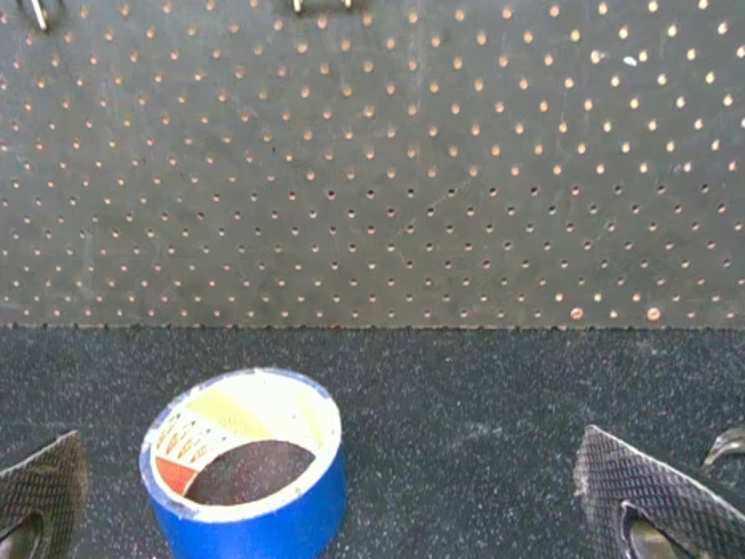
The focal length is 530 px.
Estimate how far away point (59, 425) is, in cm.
31.9
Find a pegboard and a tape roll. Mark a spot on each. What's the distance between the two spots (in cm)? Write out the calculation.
Pegboard: at (472, 154), depth ≈ 31.8 cm
Tape roll: at (262, 404), depth ≈ 28.6 cm
Offset in the image plane ≈ 19.0 cm
Depth offset = 31.8 - 28.6 = 3.2 cm
Straight-line distance = √(offset in the image plane² + depth offset²) = √(19.0² + 3.2²) = 19.3 cm
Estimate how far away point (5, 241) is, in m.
0.382
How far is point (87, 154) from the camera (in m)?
0.344
